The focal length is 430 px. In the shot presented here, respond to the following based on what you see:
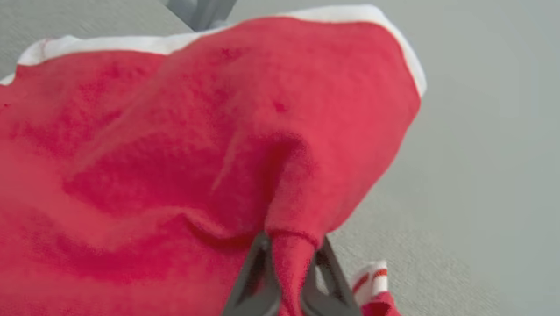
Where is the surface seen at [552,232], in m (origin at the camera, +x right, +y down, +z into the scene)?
(0.388, 0.105, 0.604)

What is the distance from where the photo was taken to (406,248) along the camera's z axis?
0.321 metres

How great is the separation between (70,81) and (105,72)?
0.61 inches

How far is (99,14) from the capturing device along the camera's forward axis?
0.903 ft

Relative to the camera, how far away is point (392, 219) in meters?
0.337

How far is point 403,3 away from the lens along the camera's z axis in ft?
1.767

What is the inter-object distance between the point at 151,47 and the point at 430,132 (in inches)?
19.69

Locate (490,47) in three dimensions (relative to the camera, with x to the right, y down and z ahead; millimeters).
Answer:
(249, -129, 527)

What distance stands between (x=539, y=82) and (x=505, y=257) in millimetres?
275

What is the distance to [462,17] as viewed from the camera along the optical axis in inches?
20.58

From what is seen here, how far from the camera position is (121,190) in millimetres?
136

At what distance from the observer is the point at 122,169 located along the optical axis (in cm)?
13.6

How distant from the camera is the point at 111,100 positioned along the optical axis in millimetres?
164

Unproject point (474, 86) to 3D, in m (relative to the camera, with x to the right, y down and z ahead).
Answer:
(0.243, -0.088, 0.554)

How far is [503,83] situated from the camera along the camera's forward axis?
21.27 inches
